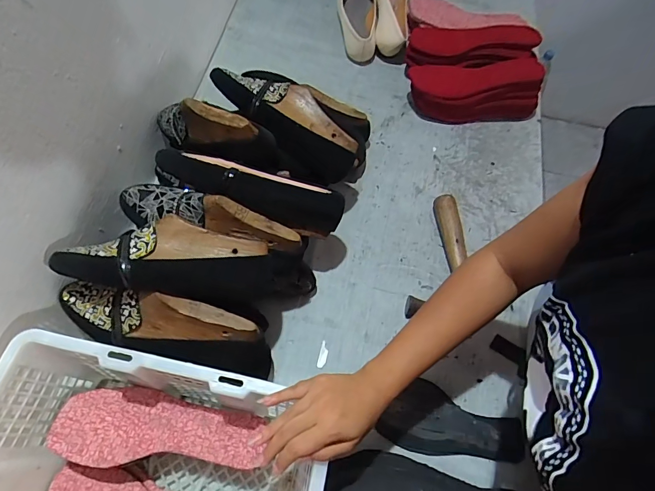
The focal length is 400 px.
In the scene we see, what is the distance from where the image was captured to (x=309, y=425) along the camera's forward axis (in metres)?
0.377

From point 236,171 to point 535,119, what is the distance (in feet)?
1.989

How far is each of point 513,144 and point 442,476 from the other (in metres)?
0.583

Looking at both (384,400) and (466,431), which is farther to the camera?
(466,431)

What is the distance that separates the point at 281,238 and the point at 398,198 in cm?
28.7

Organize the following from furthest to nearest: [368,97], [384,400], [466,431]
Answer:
[368,97] > [466,431] > [384,400]

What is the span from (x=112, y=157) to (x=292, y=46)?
47.2 cm

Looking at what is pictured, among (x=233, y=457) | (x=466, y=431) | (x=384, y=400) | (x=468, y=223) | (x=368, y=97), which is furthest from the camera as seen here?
(x=368, y=97)

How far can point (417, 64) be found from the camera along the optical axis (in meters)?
0.744

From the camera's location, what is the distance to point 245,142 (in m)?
0.560

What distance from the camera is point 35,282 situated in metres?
0.461

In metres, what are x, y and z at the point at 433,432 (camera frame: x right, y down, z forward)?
(0.143, 0.252, 0.533)

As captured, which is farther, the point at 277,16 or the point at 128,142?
the point at 277,16

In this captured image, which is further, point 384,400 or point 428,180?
point 428,180

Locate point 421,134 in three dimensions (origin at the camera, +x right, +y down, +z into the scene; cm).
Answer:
(18.0, -21.2, 75.7)

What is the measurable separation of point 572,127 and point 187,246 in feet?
5.696

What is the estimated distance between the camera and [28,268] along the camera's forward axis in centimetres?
44.6

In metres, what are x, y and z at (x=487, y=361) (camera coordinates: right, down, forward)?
(0.238, 0.173, 0.587)

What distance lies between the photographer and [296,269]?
0.585 metres

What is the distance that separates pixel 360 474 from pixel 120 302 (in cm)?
34.8

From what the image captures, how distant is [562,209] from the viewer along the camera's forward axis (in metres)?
0.341

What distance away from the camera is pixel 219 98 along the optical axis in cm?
59.8

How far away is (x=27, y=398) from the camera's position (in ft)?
1.427
